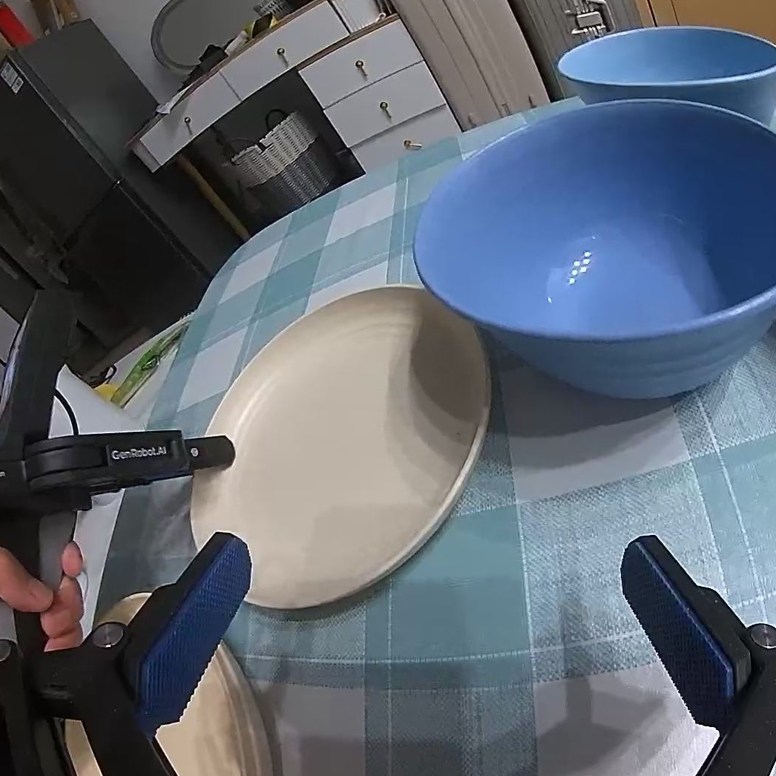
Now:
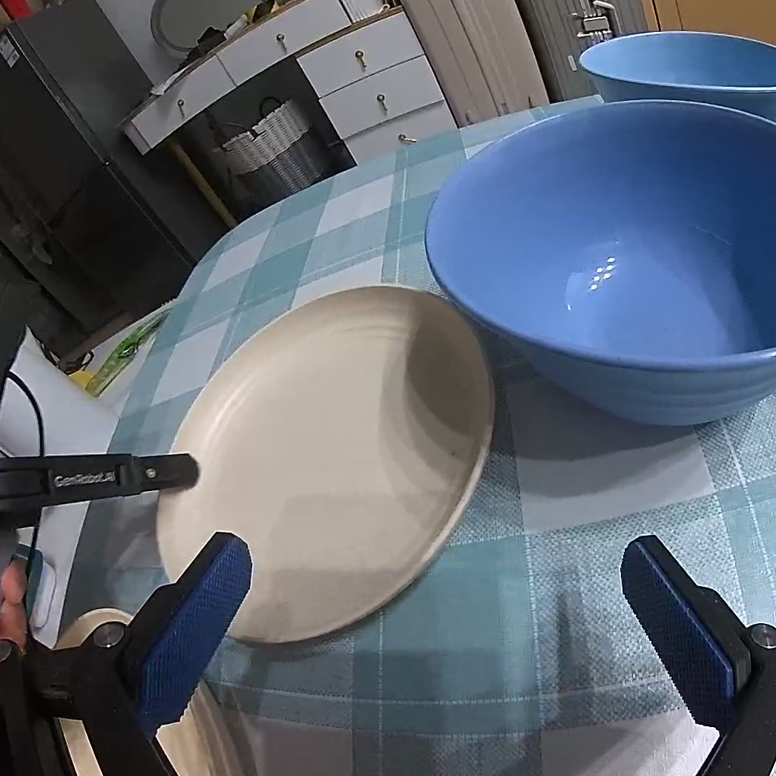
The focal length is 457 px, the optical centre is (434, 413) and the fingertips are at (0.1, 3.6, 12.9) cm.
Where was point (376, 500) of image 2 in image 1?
[384, 481]
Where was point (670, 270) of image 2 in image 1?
[646, 257]
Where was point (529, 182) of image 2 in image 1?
[510, 187]
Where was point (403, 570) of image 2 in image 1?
[409, 540]
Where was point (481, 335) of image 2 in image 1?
[476, 327]
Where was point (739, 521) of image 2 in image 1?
[713, 485]
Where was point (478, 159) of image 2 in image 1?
[462, 169]
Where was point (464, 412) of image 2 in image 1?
[462, 398]
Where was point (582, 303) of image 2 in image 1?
[564, 295]
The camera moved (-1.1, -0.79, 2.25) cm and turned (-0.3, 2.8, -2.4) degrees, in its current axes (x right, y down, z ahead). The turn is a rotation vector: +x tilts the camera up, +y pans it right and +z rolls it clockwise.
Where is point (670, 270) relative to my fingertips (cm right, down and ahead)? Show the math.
Same point in image 1: (646, 257)
Lens distortion: too large to triangulate
Depth ≈ 19.7 cm
Right of the camera ≈ 11.7 cm
Down from the camera ≈ -7.1 cm
Offset = (right, down, depth) - fingertips = (11.7, -7.1, 19.7) - (0.1, 3.6, 12.9) = (11.6, -10.7, 6.8) cm
Between the fingers? no
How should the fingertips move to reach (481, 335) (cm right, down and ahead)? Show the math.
Same point in image 1: (476, 327)
Lens distortion: small
Corrected for the turn = (476, 327) rotated by (0.3, -2.8, 2.4) degrees = (457, 326)
Parallax in x = 457 - 481 = -24 px
Pixels from centre = 457 - 434 = 23 px
Depth = (focal length * move right - pixels from centre * move ahead) / parallax = (457 * (-1.1) - 23 * 2.25) / (-24) = (-502.7 - 51.75) / (-24) = -554.45 / (-24) = 23.1 cm
Right of the camera = (x - centre x) * depth / focal length = (481 - 434) * 23.1 / 457 = 2.4 cm
Down from the camera = (y - centre y) * depth / focal length = (335 - 413) * 23.1 / 457 = -3.9 cm
Offset = (right, down, depth) - fingertips = (2.4, -3.9, 23.1) - (0.1, 3.6, 12.9) = (2.3, -7.5, 10.2) cm
Between the fingers? no
